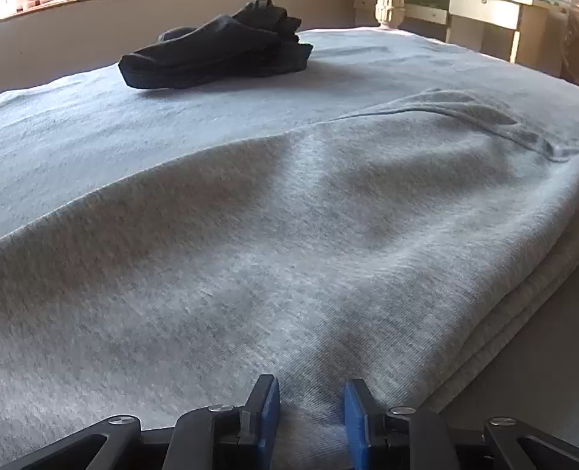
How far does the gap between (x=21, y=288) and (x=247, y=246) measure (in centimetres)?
11.5

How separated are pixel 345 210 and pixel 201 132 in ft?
0.76

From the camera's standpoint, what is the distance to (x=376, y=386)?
0.475ft

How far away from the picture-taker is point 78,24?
1.25m

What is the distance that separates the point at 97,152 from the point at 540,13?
1591 millimetres

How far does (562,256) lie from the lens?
0.772 feet

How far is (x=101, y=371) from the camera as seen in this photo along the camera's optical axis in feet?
0.52

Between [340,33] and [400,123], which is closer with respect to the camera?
[400,123]

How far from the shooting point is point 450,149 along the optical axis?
309 millimetres

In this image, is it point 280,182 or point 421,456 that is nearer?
point 421,456

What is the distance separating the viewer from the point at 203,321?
0.615 feet

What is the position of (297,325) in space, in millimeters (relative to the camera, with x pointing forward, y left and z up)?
(173, -3, -35)

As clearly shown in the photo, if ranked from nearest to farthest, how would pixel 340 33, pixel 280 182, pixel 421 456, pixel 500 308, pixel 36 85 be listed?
pixel 421 456 < pixel 500 308 < pixel 280 182 < pixel 340 33 < pixel 36 85

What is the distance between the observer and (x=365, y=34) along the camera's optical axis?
983 mm

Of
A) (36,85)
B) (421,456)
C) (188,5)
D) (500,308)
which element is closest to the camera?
(421,456)

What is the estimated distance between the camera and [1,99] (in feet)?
2.06

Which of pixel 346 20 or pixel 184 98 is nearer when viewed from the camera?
pixel 184 98

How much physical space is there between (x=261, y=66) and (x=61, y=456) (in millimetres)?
618

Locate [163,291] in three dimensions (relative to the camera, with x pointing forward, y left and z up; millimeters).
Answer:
(203, 58, -25)

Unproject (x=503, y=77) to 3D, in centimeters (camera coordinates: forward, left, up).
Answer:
(72.8, -38.0, 29.6)

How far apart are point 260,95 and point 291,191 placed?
0.31 m

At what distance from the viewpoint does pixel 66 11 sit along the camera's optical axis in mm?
1210

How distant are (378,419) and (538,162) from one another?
30.5 centimetres
